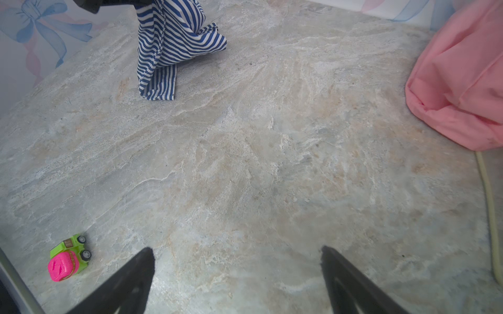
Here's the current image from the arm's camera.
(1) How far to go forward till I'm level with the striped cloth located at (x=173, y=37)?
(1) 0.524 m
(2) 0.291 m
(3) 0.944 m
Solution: 2
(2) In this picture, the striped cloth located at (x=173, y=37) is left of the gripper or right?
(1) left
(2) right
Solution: 1
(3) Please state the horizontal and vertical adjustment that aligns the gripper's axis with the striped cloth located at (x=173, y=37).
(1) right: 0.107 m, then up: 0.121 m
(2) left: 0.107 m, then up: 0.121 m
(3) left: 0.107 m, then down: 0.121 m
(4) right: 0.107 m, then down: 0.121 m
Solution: 2
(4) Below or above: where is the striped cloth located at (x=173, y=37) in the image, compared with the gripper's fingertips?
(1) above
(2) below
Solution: 1
